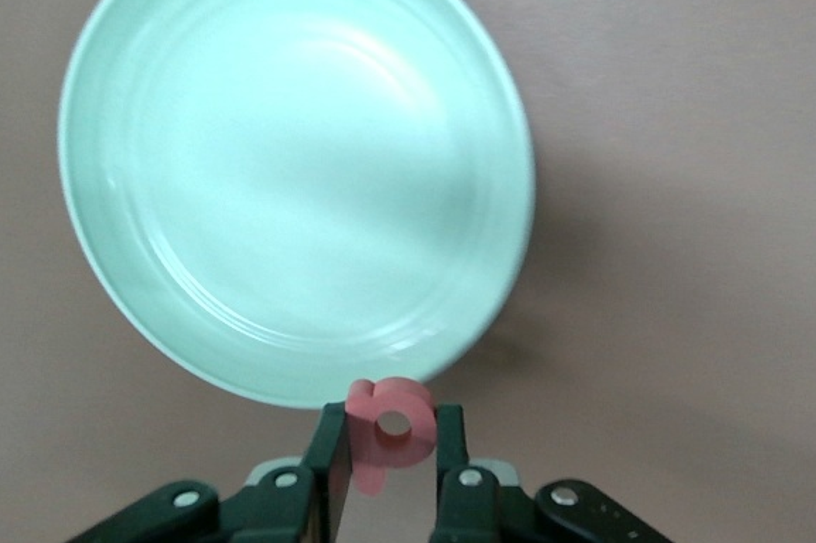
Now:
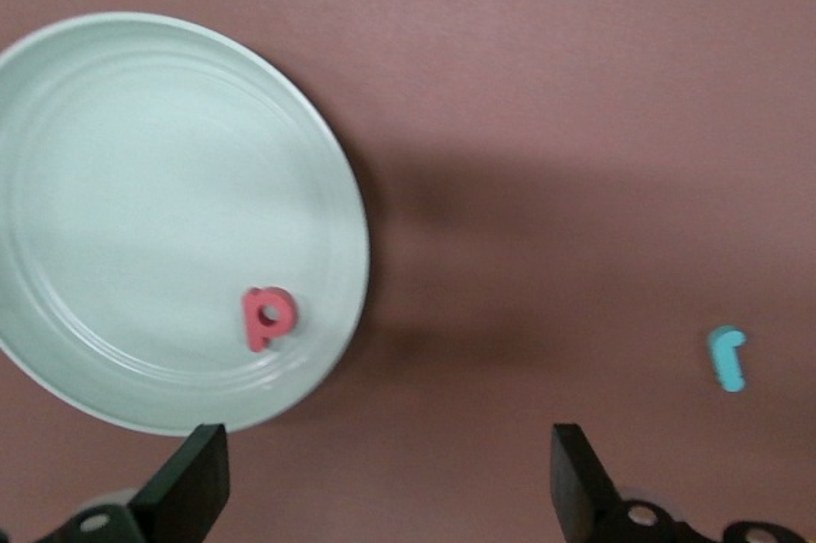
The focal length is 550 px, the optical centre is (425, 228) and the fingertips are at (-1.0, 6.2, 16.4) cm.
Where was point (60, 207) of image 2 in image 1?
[180, 160]
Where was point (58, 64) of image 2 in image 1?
out of view
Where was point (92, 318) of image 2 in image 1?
[209, 282]
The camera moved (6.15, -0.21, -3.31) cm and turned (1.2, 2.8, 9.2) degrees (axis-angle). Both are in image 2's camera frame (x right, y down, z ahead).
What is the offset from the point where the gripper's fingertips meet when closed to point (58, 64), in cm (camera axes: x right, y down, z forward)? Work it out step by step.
Same point in image 1: out of view, so can't triangulate
Estimated depth ≈ 24.1 cm
Right of the camera ≈ -16.3 cm
Down from the camera ≈ -7.3 cm
Offset = (right, down, depth) − fingertips = (-16.3, -7.3, 24.1) − (-1.0, 6.2, 16.4) = (-15.3, -13.5, 7.7) cm
Would closing now pinch that exact spot? no
